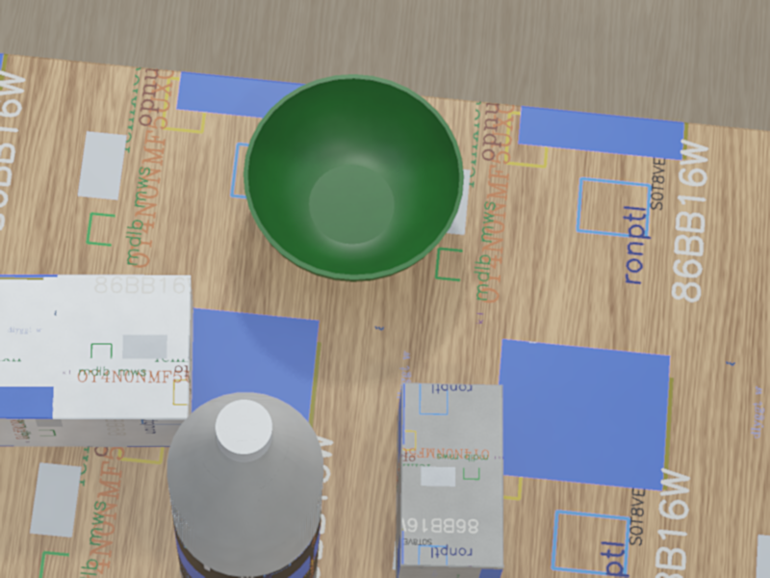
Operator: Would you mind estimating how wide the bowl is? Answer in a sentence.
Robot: My estimate is 14 cm.
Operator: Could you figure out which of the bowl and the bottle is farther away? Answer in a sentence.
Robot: The bowl is more distant.
